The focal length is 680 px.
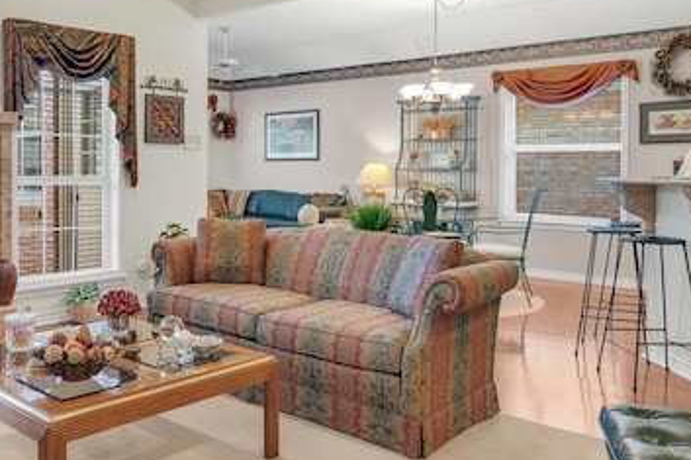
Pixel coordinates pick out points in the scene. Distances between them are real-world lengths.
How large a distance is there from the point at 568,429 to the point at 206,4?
4.28 meters

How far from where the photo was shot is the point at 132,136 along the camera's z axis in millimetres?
5228

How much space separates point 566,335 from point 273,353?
270 centimetres

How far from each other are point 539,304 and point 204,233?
3.10 m

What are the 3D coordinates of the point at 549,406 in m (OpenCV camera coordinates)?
(0.99, 0.87, 3.73)

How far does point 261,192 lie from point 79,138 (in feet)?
15.5

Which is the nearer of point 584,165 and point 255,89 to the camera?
point 584,165

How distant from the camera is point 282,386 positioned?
335cm

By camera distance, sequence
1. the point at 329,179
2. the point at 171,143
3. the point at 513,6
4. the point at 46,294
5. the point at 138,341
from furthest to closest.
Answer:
the point at 329,179 > the point at 513,6 > the point at 171,143 > the point at 46,294 > the point at 138,341

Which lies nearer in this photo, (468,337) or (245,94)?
(468,337)

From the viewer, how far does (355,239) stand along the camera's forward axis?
153 inches

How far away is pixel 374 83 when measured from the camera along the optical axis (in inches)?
358

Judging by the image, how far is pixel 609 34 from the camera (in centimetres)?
739

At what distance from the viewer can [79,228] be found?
511 centimetres

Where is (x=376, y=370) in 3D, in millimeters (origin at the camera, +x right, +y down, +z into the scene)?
(117, 593, 3022)

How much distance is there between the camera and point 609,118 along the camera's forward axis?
7.61 meters

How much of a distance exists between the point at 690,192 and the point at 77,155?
4.09 m

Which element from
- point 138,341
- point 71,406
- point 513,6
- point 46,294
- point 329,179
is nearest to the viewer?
point 71,406

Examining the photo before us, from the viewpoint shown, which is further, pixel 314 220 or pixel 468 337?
pixel 314 220

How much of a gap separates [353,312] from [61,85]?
10.1ft

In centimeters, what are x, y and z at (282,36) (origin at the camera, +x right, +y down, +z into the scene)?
(-81, -250, 855)

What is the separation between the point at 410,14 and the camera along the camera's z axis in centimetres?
767

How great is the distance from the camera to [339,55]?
9105mm
